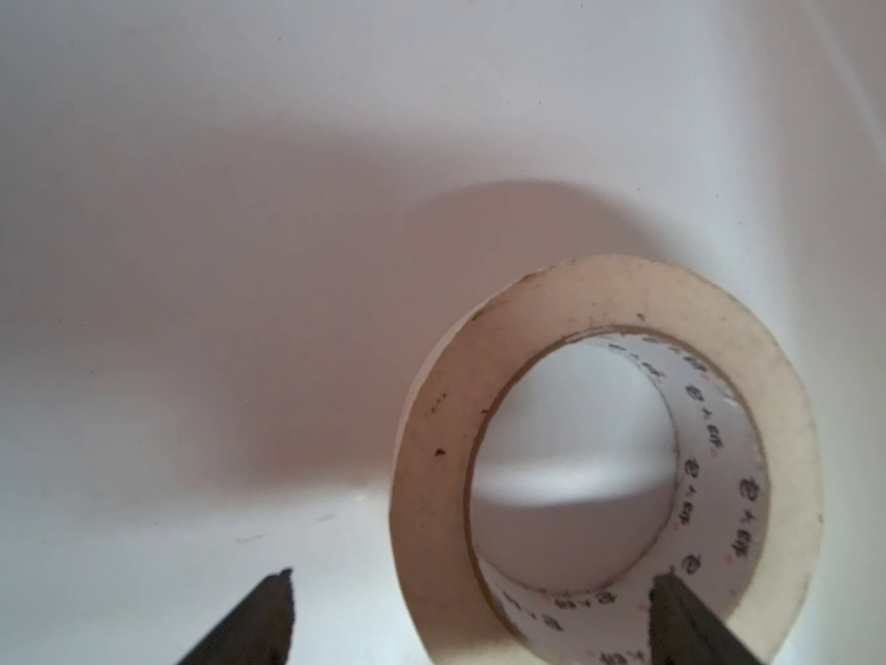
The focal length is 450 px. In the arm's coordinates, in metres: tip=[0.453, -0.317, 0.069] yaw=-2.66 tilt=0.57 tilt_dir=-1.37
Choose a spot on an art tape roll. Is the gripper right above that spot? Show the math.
Art tape roll: at (545, 658)
Where the gripper would land: (460, 584)
Error right in the picture ≈ 0.020 m
Error up in the picture ≈ -0.018 m
Picture right, in the arm's axes = (cos(yaw), sin(yaw)) = (cos(-2.66), sin(-2.66)) = (-0.886, -0.463)
Picture up, in the arm's axes = (-sin(yaw), cos(yaw)) = (0.463, -0.886)
Move = error right × picture right + error up × picture up = 0.020 × (-0.886, -0.463) + (-0.018) × (0.463, -0.886) = (-0.026, 0.007) m
New position = tip + move = (0.453, -0.317) + (-0.026, 0.007) = (0.427, -0.310) m
Distance to move = √((-0.026)² + 0.007²) = 0.027 m
Lined up (within 0.02 m)? 0.027 ≥ 0.02, so no
